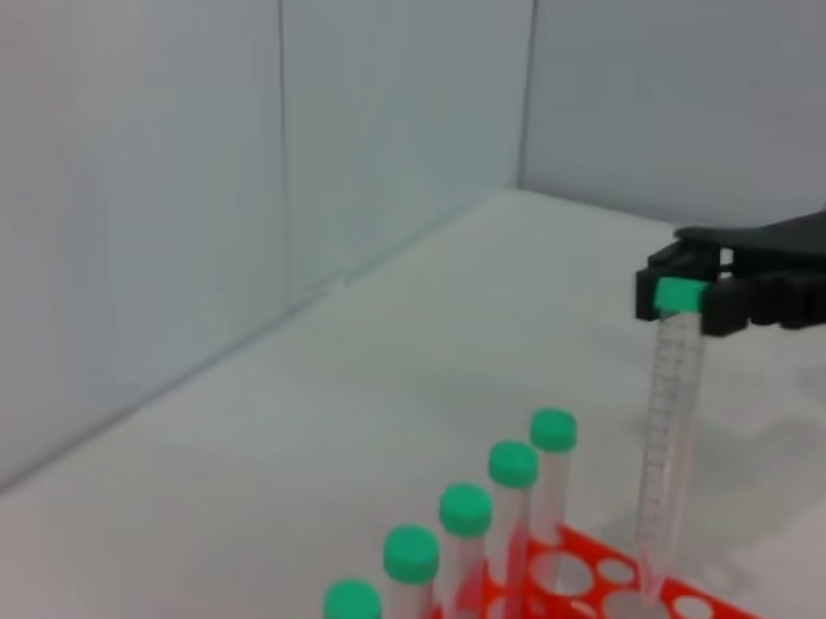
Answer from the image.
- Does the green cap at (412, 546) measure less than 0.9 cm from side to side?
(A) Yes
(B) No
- B
